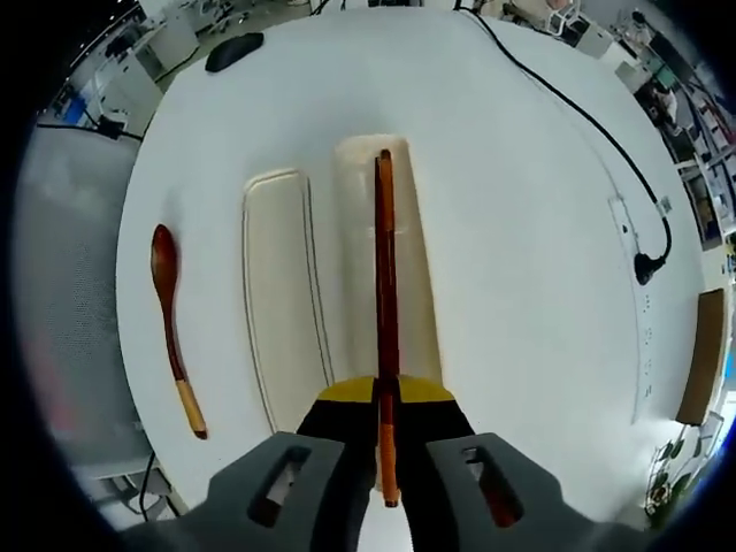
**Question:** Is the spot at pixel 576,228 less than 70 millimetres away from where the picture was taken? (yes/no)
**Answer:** No

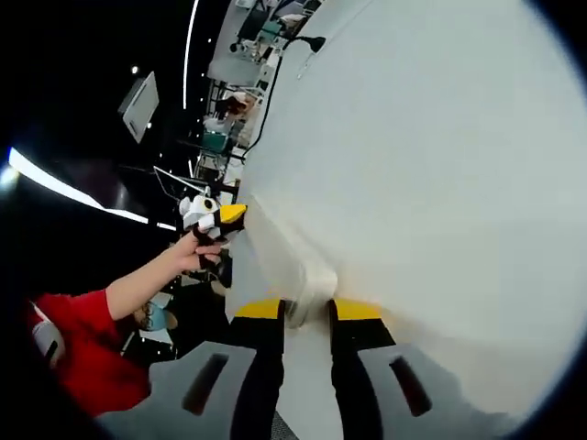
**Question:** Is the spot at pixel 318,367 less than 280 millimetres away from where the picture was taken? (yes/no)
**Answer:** Yes

